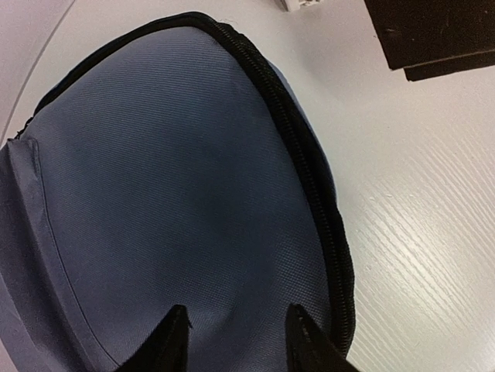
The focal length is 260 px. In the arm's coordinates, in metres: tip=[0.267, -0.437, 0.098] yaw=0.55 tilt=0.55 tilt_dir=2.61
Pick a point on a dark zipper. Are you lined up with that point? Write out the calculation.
Dark zipper: at (303, 147)
Going straight down, the gripper lands at: (254, 296)
Offset right in the picture ≈ 0.022 m
Offset up in the picture ≈ 0.065 m
Picture right, in the arm's axes = (cos(yaw), sin(yaw)) = (cos(0.55), sin(0.55)) = (0.853, 0.523)
Picture up, in the arm's axes = (-sin(yaw), cos(yaw)) = (-0.523, 0.853)
Move = offset right · picture right + offset up · picture up = 0.022 · (0.853, 0.523) + 0.065 · (-0.523, 0.853) = (-0.015, 0.067) m
Goal = tip + move = (0.267, -0.437) + (-0.015, 0.067) = (0.252, -0.370) m
Length of the move = √((-0.015)² + 0.067²) = 0.069 m
Lined up (within 0.02 m)? 0.069 ≥ 0.02, so no
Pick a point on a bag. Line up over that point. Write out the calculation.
Bag: at (172, 235)
Going straight down, the gripper lands at: (254, 296)
Offset right in the picture ≈ -0.045 m
Offset up in the picture ≈ 0.025 m
Picture right, in the arm's axes = (cos(yaw), sin(yaw)) = (cos(0.55), sin(0.55)) = (0.853, 0.523)
Picture up, in the arm's axes = (-sin(yaw), cos(yaw)) = (-0.523, 0.853)
Move = offset right · picture right + offset up · picture up = -0.045 · (0.853, 0.523) + 0.025 · (-0.523, 0.853) = (-0.051, -0.002) m
Goal = tip + move = (0.267, -0.437) + (-0.051, -0.002) = (0.216, -0.439) m
Length of the move = √((-0.051)² + (-0.002)²) = 0.051 m
Lined up before the move (within 0.02 m)? 0.051 ≥ 0.02, so no
